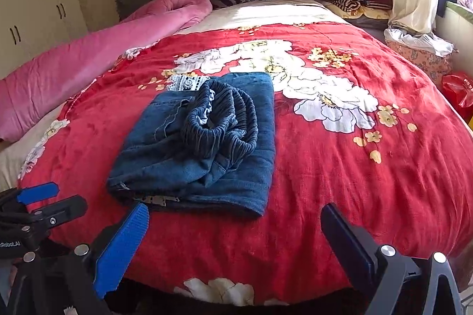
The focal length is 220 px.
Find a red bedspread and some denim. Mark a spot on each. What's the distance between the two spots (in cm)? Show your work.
Red bedspread: at (368, 137), depth ≈ 22.8 cm
Denim: at (218, 163), depth ≈ 19.7 cm
Offset in the image plane ≈ 18.1 cm
Depth offset = 22.8 − 19.7 = 3.1 cm
Total distance = √(offset in the image plane² + depth offset²) = √(18.1² + 3.1²) = 18.4 cm
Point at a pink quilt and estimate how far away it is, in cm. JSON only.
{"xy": [161, 16], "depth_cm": 87.3}
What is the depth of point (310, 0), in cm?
129.9
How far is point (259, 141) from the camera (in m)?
0.230
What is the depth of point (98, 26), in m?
2.170
